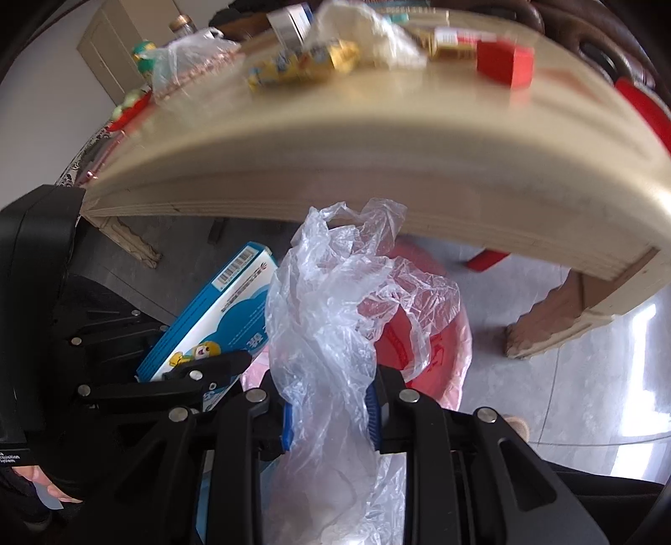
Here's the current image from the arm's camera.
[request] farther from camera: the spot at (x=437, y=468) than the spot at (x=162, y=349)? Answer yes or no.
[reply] No.
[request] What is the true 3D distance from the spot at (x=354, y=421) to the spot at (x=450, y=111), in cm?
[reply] Around 14.2 centimeters.
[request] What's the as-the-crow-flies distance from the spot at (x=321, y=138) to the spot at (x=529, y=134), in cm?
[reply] Around 10.7 centimeters.
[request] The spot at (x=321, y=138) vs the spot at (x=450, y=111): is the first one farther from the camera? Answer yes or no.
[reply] Yes.
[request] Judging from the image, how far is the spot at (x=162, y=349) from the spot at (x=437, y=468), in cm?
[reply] Around 14.0 centimeters.
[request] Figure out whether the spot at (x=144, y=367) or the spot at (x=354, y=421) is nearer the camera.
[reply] The spot at (x=354, y=421).
